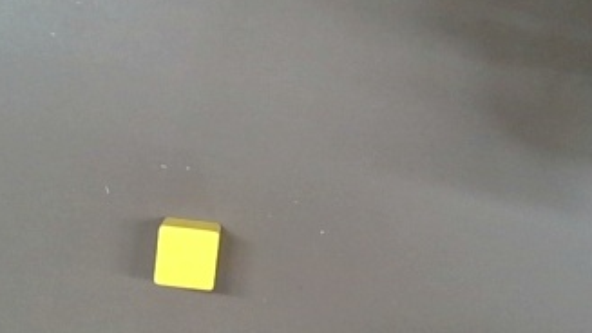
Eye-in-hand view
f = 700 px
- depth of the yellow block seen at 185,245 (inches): 23
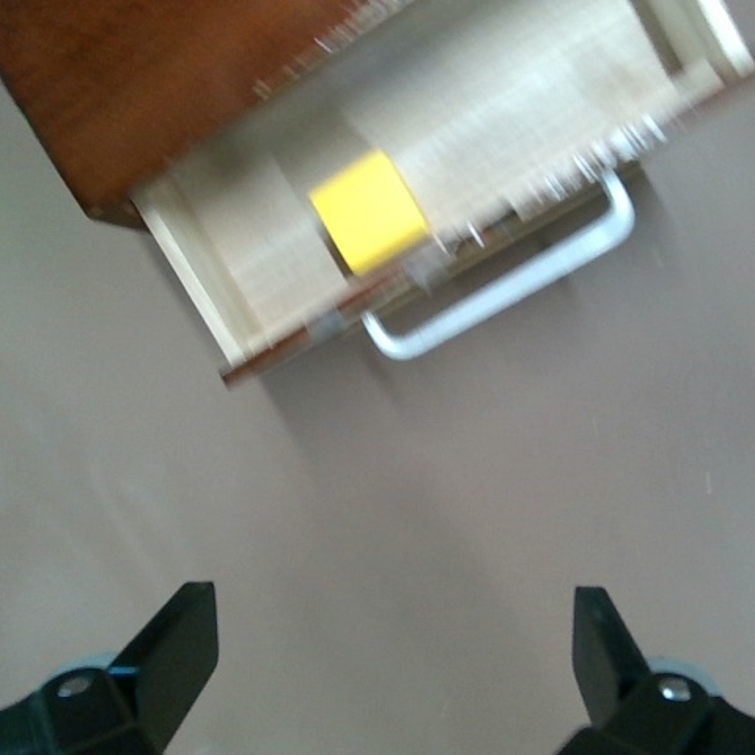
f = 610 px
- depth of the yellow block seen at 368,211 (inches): 13
